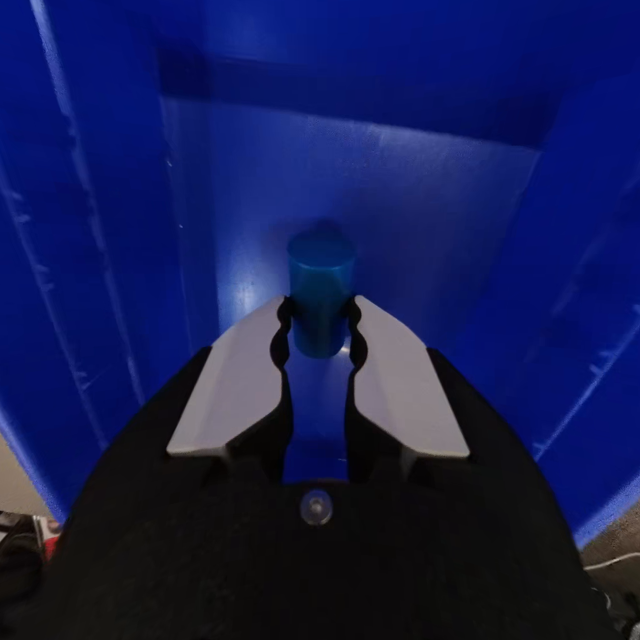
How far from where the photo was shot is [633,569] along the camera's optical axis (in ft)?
4.681

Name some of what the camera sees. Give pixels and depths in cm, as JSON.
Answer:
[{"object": "blue cylinder", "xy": [320, 298], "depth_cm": 11.4}, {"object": "blue bin", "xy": [381, 156], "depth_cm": 13.5}]

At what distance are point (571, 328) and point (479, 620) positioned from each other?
0.352ft

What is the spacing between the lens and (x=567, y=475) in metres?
0.103

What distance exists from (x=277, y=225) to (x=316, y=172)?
35mm

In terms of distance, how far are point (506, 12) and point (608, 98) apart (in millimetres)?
53

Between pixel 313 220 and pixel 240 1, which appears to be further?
pixel 313 220

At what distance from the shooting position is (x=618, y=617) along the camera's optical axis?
5.242ft

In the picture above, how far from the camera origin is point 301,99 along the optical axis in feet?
0.417

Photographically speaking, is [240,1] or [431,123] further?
[431,123]

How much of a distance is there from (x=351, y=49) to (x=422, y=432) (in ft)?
0.459

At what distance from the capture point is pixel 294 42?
0.356 feet

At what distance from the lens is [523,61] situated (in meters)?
0.095

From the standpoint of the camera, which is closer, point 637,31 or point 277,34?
point 637,31

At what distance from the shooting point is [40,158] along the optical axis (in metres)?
0.089

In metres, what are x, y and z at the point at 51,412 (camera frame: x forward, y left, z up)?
(0.108, 0.108, -0.037)

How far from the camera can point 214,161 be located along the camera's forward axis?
0.466 ft

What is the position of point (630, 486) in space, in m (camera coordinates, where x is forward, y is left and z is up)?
(0.084, -0.097, -0.052)
